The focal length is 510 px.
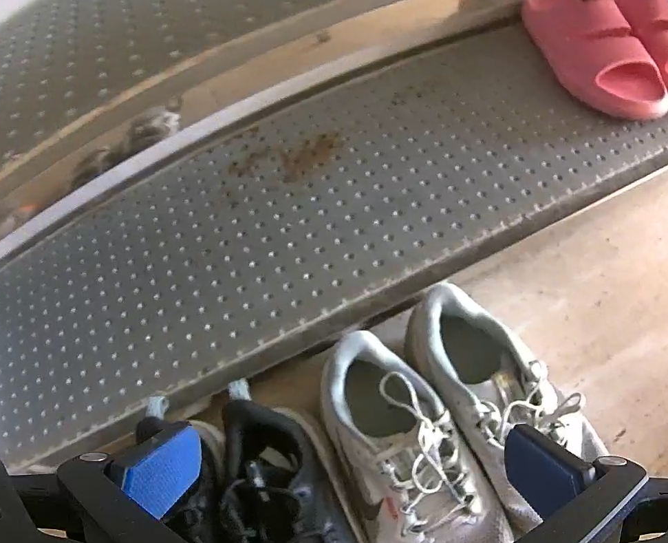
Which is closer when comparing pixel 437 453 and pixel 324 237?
pixel 437 453

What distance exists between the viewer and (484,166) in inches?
19.29

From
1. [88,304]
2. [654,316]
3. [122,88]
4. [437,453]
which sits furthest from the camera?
[88,304]

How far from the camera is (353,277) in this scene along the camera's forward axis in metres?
0.453

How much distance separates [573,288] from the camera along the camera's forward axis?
1.496 ft

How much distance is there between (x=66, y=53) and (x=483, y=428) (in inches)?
14.42

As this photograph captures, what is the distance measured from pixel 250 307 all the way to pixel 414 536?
0.800 ft

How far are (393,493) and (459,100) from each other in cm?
41.9

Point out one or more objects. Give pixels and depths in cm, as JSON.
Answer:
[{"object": "beige tiled floor", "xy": [652, 291], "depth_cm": 43.6}]

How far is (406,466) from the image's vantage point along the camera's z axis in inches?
13.33

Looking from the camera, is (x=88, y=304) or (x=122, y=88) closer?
(x=122, y=88)

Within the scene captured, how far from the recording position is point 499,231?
45.0 centimetres

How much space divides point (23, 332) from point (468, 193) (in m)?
0.501

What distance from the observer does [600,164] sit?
1.533ft

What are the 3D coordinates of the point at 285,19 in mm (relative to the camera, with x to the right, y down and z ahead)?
(-23, -120, 223)

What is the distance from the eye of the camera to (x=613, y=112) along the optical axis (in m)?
0.487

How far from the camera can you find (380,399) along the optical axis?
0.373 metres

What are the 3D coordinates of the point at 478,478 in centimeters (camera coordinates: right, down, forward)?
(10.4, 14.9, 34.0)
